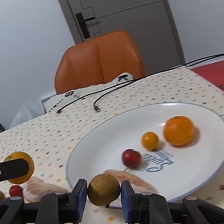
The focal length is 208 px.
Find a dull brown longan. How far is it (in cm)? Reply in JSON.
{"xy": [103, 193], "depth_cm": 12.5}
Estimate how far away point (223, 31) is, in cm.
93.1
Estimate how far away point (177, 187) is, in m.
0.210
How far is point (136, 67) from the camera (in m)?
0.841
